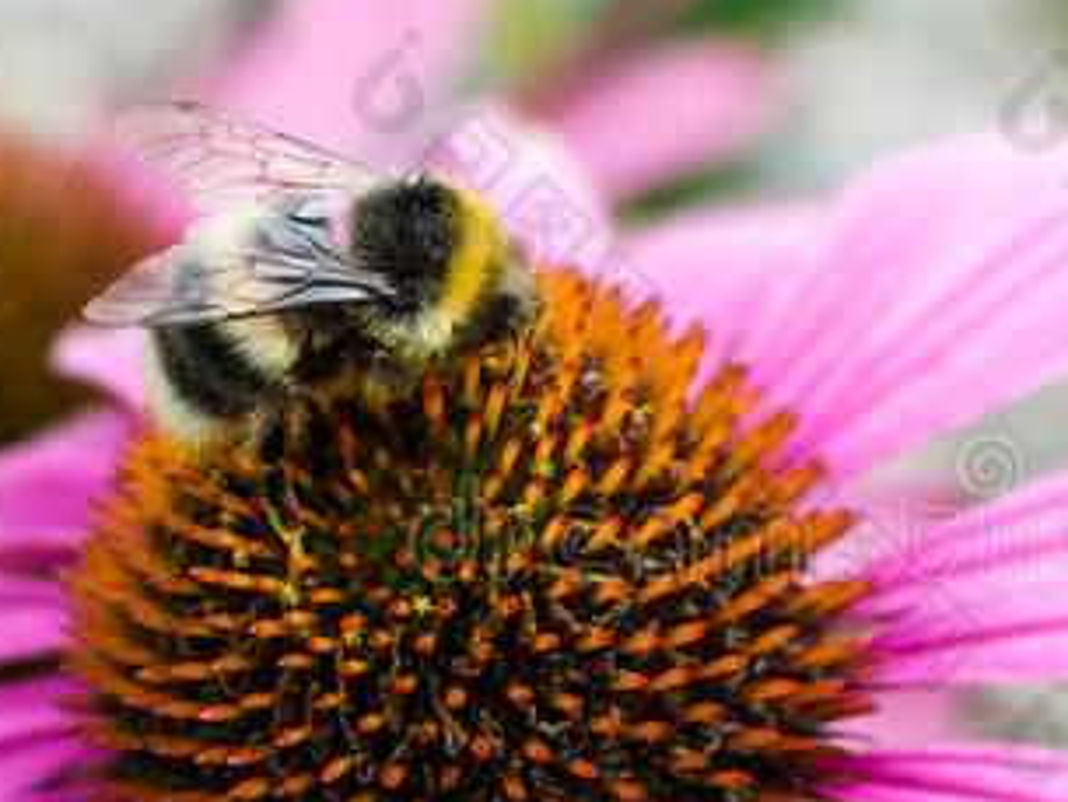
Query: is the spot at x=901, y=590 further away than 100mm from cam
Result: Yes.
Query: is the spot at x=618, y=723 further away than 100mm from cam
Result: Yes.
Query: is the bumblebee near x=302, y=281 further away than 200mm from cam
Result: No.
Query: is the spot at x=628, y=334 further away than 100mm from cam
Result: Yes.
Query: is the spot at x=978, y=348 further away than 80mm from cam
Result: Yes.
